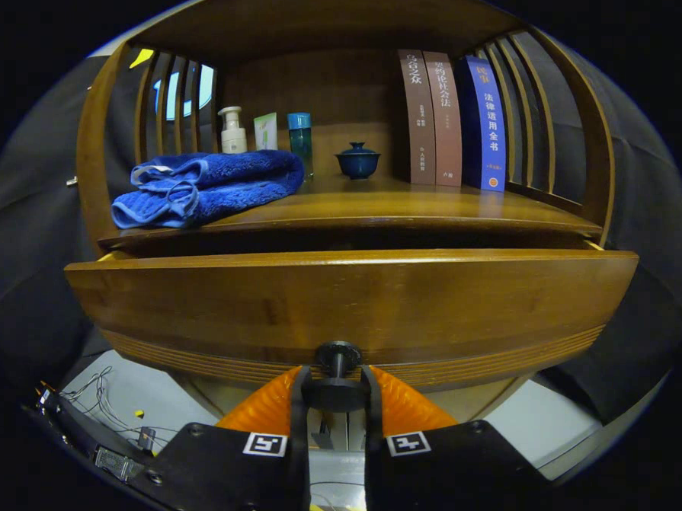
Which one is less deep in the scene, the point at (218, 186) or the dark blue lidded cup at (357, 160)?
That would be the point at (218, 186).
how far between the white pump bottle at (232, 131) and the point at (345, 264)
~41.5 cm
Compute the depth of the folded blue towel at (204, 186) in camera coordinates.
Looks like 18.9 cm.
